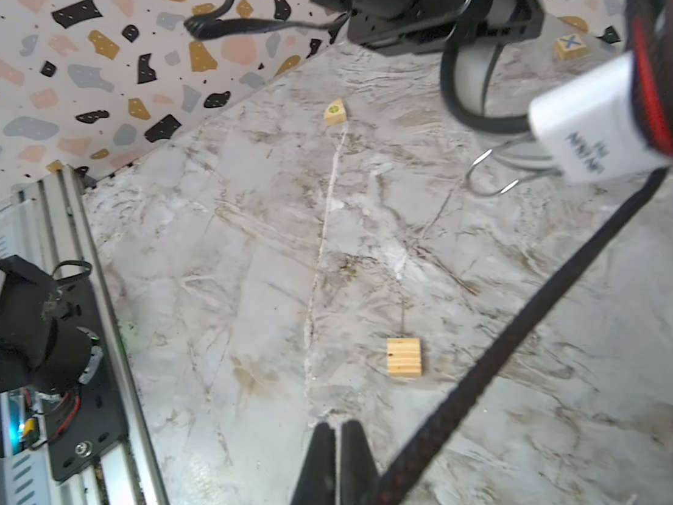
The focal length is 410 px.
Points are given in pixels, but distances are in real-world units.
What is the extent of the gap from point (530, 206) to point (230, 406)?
368 millimetres

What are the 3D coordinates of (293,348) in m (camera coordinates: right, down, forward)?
(-0.043, 0.088, 0.423)

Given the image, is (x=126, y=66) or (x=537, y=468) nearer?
(x=537, y=468)

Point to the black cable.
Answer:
[521,329]

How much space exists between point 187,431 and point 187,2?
0.521 meters

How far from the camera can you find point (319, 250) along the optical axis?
470 millimetres

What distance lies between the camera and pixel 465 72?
0.196 metres

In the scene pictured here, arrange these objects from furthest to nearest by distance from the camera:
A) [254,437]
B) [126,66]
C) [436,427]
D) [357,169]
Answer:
[126,66]
[357,169]
[254,437]
[436,427]

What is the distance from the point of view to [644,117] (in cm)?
13.2

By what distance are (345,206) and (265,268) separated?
0.382 feet

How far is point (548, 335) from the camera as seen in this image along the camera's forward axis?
0.386m

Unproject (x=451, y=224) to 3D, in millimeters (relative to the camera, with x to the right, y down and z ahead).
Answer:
(128, -31, 456)

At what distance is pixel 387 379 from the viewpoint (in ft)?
1.288

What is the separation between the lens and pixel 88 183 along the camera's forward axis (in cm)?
64.0

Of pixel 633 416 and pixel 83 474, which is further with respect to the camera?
pixel 83 474

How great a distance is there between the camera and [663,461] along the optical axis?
32.9cm

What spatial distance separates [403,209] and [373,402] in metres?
0.201

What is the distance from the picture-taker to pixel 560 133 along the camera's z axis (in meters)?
0.149
